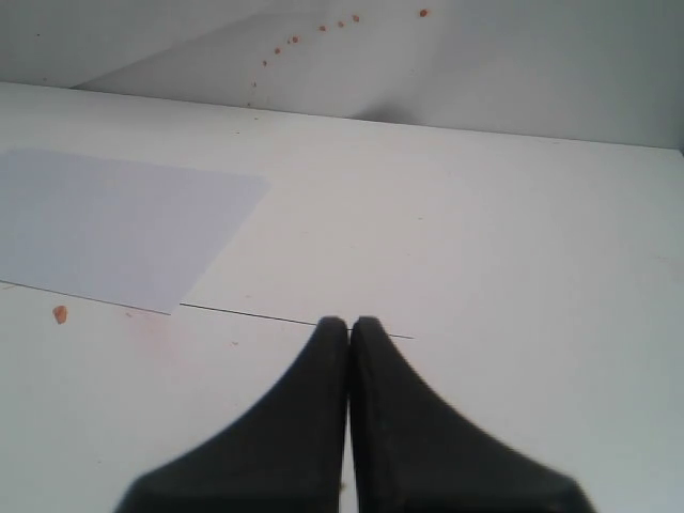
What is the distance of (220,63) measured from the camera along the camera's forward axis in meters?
0.69

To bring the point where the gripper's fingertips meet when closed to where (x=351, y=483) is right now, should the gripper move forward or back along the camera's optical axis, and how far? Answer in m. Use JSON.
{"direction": "forward", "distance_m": 0.157}

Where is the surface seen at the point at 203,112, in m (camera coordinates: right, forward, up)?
(-0.180, 0.696, 0.160)

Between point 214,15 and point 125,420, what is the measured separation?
510mm

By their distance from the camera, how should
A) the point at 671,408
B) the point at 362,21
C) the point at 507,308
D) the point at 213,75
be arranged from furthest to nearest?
the point at 213,75, the point at 362,21, the point at 507,308, the point at 671,408

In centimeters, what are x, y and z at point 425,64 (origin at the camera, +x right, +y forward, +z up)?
(10.3, 64.1, 20.5)

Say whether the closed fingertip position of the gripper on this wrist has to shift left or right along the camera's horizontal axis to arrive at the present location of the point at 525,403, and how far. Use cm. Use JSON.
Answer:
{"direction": "right", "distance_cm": 11.2}

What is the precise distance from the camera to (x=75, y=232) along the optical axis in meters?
0.46

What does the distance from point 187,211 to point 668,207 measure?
0.47 metres

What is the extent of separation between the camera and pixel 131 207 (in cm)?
49.5

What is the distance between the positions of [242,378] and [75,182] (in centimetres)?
31.8

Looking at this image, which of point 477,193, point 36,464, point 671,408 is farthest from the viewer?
point 477,193

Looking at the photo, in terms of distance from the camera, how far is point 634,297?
410 millimetres

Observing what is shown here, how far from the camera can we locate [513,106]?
0.65m

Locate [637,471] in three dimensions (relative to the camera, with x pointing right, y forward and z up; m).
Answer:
(0.162, 0.291, -0.130)

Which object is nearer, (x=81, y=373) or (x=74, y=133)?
(x=81, y=373)

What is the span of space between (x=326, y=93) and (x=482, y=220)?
0.30 metres

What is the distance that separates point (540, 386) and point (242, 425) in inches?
12.12

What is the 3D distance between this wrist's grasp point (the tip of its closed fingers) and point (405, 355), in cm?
24.2

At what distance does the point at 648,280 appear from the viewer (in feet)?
1.40

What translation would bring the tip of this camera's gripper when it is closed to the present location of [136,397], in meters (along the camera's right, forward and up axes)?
(-0.125, 0.200, -0.065)

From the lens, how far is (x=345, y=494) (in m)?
0.27

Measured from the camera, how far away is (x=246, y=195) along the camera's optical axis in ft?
1.72

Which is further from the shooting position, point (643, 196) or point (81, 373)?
point (643, 196)

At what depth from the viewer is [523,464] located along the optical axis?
0.06 metres

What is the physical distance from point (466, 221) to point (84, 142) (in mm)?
435

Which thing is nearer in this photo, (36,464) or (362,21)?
(36,464)
